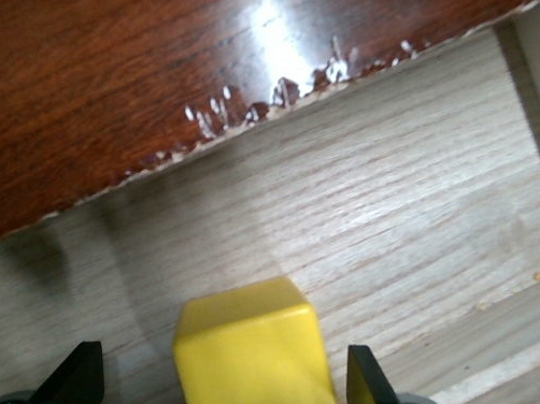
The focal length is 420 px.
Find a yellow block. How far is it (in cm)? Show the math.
Position in the image: (247, 346)
Opposite edges: (183, 392), (325, 355)
Apparent size = √((325 − 183)² + (392 − 355)²) = 147 px
Real size ≈ 4.9 cm
Distance = focal length × real size ÷ apparent size = 420 × 4.9 ÷ 147 = 14.0 cm
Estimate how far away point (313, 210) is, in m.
0.189
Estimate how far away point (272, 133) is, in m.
0.185
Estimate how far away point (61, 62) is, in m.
0.094
